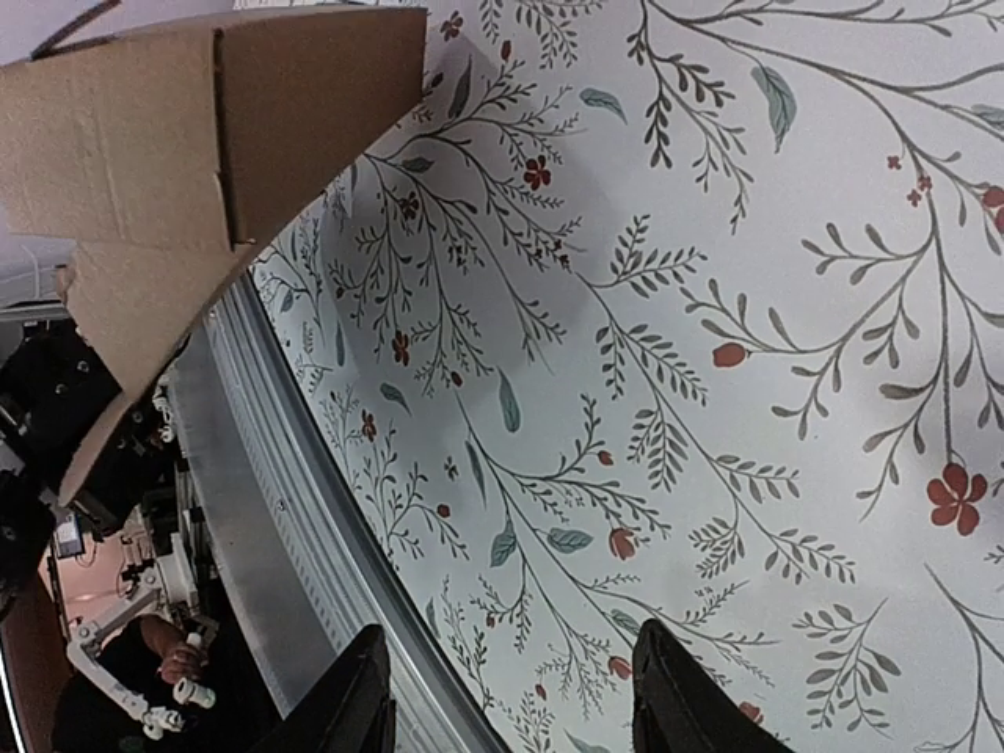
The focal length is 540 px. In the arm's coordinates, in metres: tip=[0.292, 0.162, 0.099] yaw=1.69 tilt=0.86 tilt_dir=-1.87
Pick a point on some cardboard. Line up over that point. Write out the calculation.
Cardboard: pixel (168, 145)
Going straight down, the gripper lands at: (722, 512)
Offset right in the picture ≈ -0.059 m
Offset up in the picture ≈ 0.104 m
Picture right, in the arm's axes = (cos(yaw), sin(yaw)) = (cos(1.69), sin(1.69)) = (-0.119, 0.993)
Picture up, in the arm's axes = (-sin(yaw), cos(yaw)) = (-0.993, -0.119)
Move = offset right × picture right + offset up × picture up = -0.059 × (-0.119, 0.993) + 0.104 × (-0.993, -0.119) = (-0.096, -0.071) m
Target = tip + move = (0.292, 0.162) + (-0.096, -0.071) = (0.196, 0.091) m
Distance to move = √((-0.096)² + (-0.071)²) = 0.119 m
Lined up already (within 0.02 m)? 0.119 ≥ 0.02, so no
